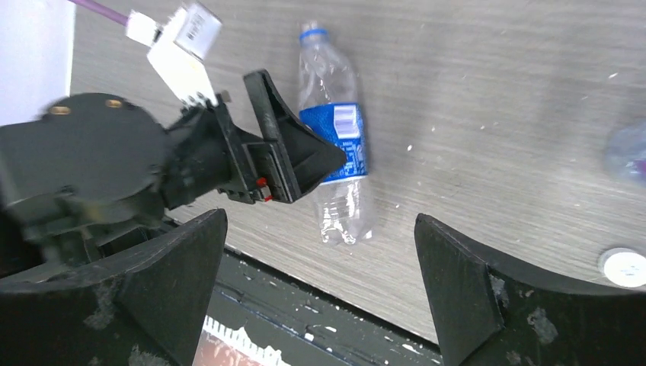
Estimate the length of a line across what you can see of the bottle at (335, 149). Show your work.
True span ≈ 24.8 cm
Endpoints: (317, 22), (349, 243)
Span in the image = √((349 - 317)² + (243 - 22)²) = 223 px
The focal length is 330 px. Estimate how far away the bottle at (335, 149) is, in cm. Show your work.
Depth = focal length × true span / span in the image = 330 × 24.8 / 223 = 36.7 cm
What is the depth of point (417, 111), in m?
0.33
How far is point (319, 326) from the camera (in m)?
0.40
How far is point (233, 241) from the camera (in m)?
0.45
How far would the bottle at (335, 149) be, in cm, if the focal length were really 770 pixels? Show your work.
Depth = focal length × true span / span in the image = 770 × 24.8 / 223 = 85.6 cm
